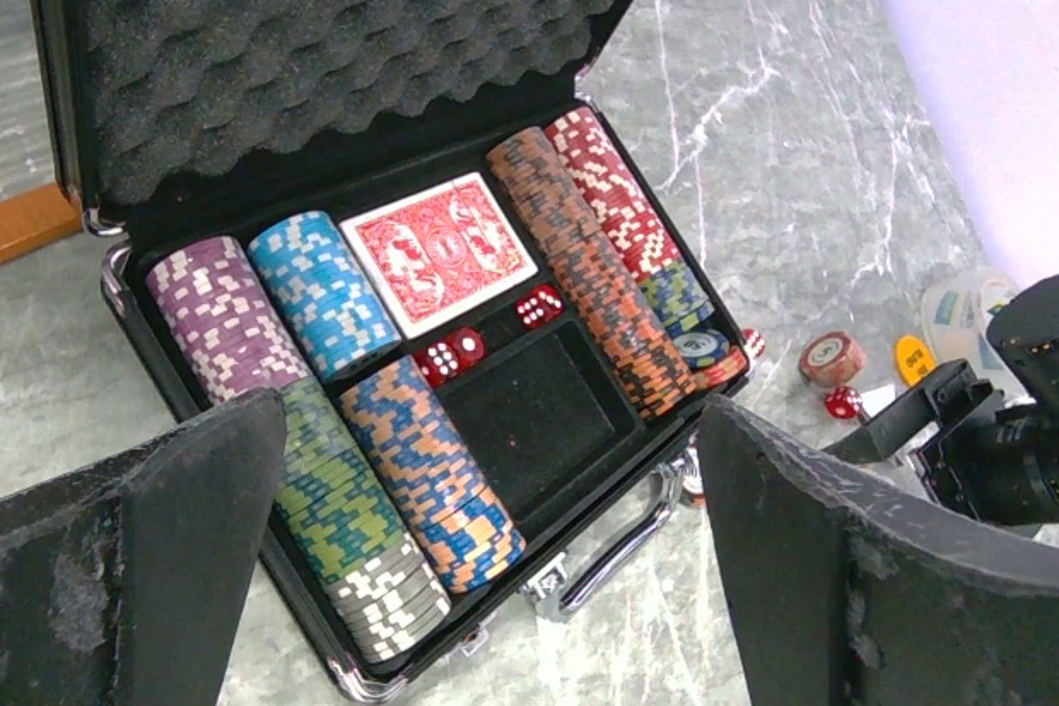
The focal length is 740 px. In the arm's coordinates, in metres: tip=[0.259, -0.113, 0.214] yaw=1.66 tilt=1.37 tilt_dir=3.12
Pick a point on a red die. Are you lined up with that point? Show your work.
Red die: pixel (842, 399)
Where the gripper would land, going straight down: (259, 542)
Offset right in the picture ≈ 0.375 m
Offset up in the picture ≈ 0.128 m
Picture right, in the arm's axes = (cos(yaw), sin(yaw)) = (cos(1.66), sin(1.66)) = (-0.089, 0.996)
Picture up, in the arm's axes = (-sin(yaw), cos(yaw)) = (-0.996, -0.089)
Move = offset right × picture right + offset up × picture up = 0.375 × (-0.089, 0.996) + 0.128 × (-0.996, -0.089) = (-0.161, 0.362) m
Goal = tip + move = (0.259, -0.113) + (-0.161, 0.362) = (0.098, 0.249) m
Length of the move = √((-0.161)² + 0.362²) = 0.396 m
Lined up (within 0.02 m)? 0.396 ≥ 0.02, so no
